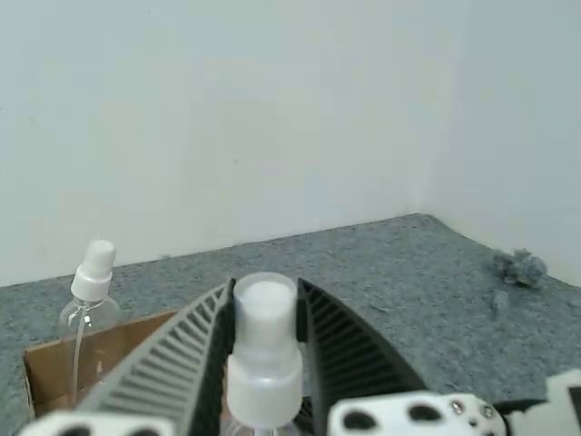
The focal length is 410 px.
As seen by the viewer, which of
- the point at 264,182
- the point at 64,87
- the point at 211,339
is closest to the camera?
the point at 211,339

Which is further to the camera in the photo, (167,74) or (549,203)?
(549,203)

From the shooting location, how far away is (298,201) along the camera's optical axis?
728mm

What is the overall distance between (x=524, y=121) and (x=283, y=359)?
2.494 feet

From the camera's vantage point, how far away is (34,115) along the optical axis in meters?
0.463

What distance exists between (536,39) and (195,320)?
2.592ft

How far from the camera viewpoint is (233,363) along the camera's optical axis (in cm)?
13.2

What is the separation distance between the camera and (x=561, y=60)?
0.663 metres

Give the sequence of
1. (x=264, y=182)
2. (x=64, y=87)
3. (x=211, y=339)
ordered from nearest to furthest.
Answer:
(x=211, y=339)
(x=64, y=87)
(x=264, y=182)

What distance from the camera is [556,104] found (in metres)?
0.681

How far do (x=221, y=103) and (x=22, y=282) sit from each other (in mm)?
356

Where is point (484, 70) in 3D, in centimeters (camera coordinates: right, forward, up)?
(36.0, 75.8, 27.8)

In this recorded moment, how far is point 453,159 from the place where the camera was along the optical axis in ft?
2.757

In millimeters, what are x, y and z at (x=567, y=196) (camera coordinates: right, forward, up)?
(475, 700, 42)

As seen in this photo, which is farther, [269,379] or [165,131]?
[165,131]

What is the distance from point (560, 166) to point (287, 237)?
483 mm

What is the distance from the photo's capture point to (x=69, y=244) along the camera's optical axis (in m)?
0.547

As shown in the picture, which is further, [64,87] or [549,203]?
[549,203]

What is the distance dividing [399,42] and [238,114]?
31.1 cm

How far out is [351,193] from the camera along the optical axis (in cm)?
79.0

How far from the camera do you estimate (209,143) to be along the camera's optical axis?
59.4 cm

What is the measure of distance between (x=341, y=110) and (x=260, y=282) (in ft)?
1.981

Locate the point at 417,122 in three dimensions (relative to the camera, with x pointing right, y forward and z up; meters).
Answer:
(0.249, 0.798, 0.192)
